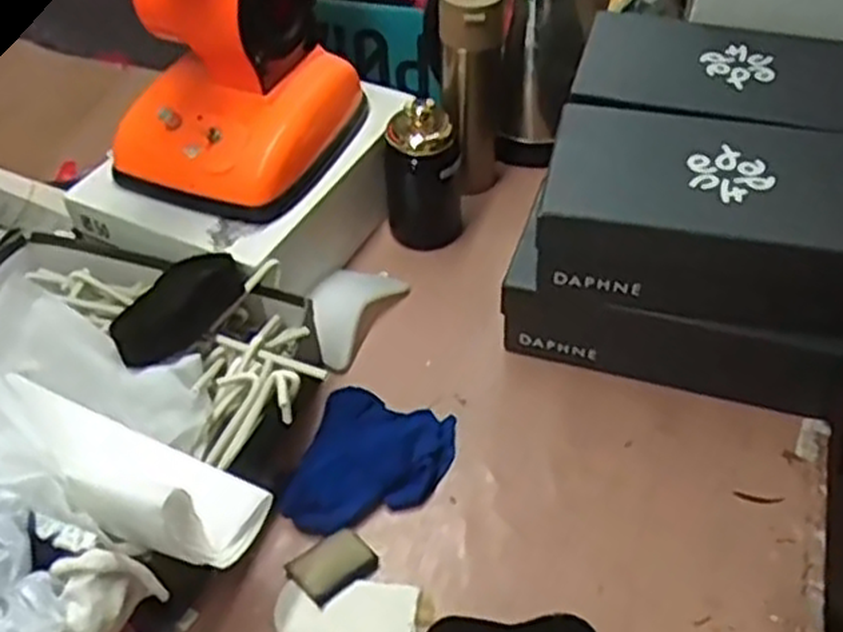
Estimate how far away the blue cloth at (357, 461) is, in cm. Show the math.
Endpoints: (374, 394), (307, 534)
Physical size ~ 12.9 cm
Apparent size = sqrt((374 - 307)**2 + (534 - 394)**2) = 155 px
Focal length ~ 840 px
Distance from the camera = focal length * physical size / apparent size = 840 * 12.9 / 155 = 69.9 cm
